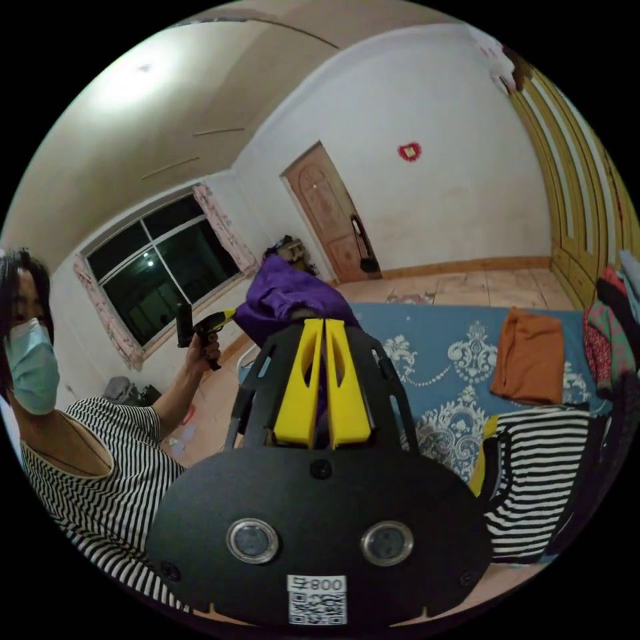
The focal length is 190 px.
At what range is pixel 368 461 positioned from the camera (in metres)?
0.046

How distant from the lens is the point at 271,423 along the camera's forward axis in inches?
2.39

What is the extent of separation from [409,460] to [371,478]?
14mm

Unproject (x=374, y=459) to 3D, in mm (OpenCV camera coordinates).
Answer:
(16, 40, 46)

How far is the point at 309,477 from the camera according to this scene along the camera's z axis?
4.2 cm

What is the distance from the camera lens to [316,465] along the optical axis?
0.046m

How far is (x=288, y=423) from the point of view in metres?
0.061

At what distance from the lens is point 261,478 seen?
0.040 meters

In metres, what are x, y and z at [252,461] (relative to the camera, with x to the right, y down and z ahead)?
(-0.021, 0.040, 0.044)

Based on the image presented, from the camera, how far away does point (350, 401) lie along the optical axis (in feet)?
0.230

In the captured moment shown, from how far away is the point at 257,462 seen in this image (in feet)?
0.145

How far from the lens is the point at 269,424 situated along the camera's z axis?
6.0 cm

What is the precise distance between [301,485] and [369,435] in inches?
1.20

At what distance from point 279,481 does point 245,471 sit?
0.010 m

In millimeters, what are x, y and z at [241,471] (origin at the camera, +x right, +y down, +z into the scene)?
(-23, 42, 41)
